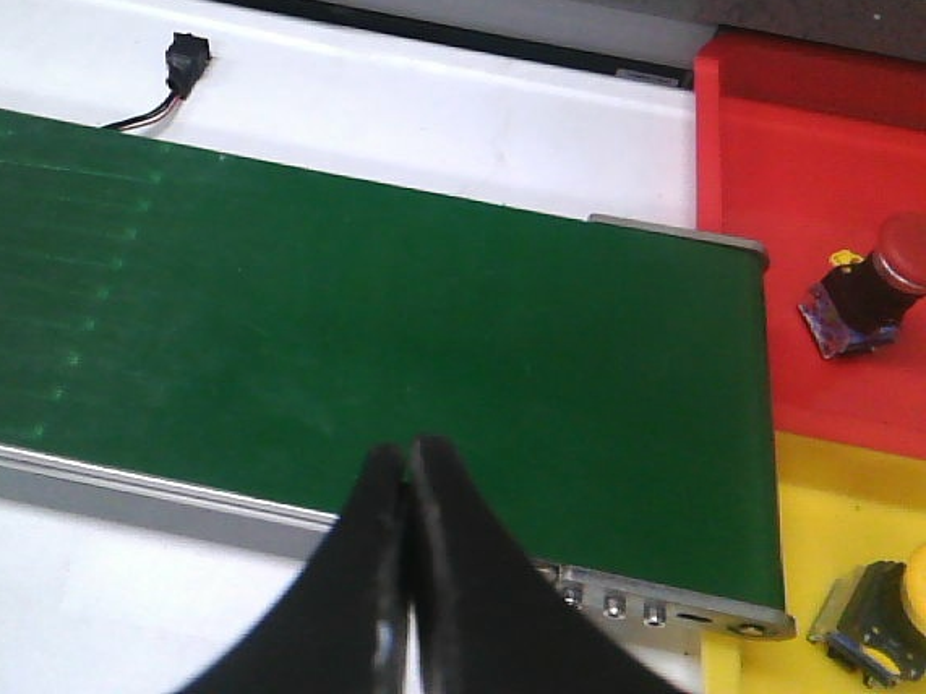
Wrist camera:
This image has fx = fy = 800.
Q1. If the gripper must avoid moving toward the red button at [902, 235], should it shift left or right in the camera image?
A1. left

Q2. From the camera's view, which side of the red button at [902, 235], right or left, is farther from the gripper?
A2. right

